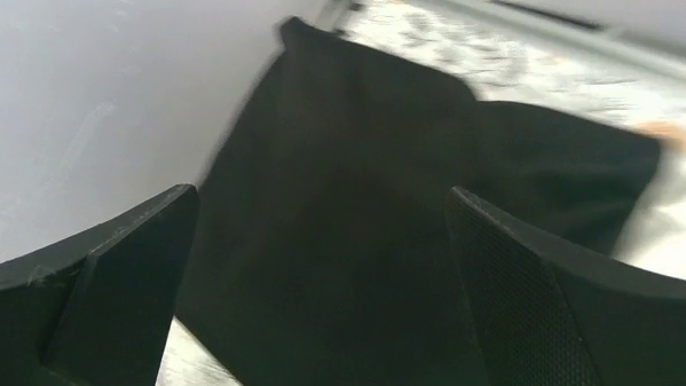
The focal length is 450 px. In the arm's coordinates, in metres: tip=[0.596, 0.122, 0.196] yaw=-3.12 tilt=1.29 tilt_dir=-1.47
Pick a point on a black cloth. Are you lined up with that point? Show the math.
Black cloth: at (322, 290)
Spot straight below the gripper: (383, 257)
Gap right in the picture ≈ -0.038 m
Gap up in the picture ≈ -0.018 m
Picture right, in the arm's axes = (cos(yaw), sin(yaw)) = (cos(-3.12), sin(-3.12)) = (-1.000, -0.022)
Picture up, in the arm's axes = (-sin(yaw), cos(yaw)) = (0.022, -1.000)
Move = gap right × picture right + gap up × picture up = -0.038 × (-1.000, -0.022) + (-0.018) × (0.022, -1.000) = (0.038, 0.019) m
Target = tip + move = (0.596, 0.122) + (0.038, 0.019) = (0.634, 0.141) m
Length of the move = √(0.038² + 0.019²) = 0.042 m
Lined up (within 0.02 m)? 0.042 ≥ 0.02, so no
